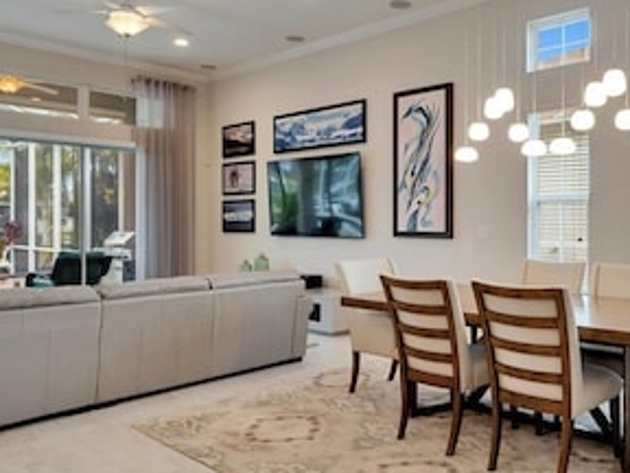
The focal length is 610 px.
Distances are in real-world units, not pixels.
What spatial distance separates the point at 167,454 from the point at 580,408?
6.86 feet

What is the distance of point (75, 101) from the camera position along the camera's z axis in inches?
318

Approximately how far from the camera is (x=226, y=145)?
881 cm

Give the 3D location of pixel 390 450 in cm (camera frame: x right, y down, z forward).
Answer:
(42, 111, 322)

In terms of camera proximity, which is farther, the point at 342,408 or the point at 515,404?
the point at 342,408

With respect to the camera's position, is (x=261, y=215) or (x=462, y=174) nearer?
(x=462, y=174)

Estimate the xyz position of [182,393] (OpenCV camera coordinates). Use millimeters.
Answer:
(-846, 1053, 4457)

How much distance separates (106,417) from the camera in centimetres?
406

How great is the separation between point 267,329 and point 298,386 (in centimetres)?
60

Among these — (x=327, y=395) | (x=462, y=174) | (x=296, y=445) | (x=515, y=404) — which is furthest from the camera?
(x=462, y=174)

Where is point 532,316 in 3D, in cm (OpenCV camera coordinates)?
(98, 36, 260)

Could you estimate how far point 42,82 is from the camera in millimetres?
7827

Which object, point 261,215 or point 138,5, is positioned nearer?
point 138,5

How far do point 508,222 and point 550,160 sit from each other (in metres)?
0.66

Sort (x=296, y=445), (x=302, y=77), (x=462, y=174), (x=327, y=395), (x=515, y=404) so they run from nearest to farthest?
(x=515, y=404)
(x=296, y=445)
(x=327, y=395)
(x=462, y=174)
(x=302, y=77)

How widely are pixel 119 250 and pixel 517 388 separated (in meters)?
6.58

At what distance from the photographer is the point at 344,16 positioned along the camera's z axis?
20.6 feet

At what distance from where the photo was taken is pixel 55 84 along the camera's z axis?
7.92 metres

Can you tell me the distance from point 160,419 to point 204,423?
0.31 meters

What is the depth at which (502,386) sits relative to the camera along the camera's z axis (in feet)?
9.44

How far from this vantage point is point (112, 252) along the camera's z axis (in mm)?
8395

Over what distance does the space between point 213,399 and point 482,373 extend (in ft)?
6.24

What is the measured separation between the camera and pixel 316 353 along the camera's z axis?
5517 mm
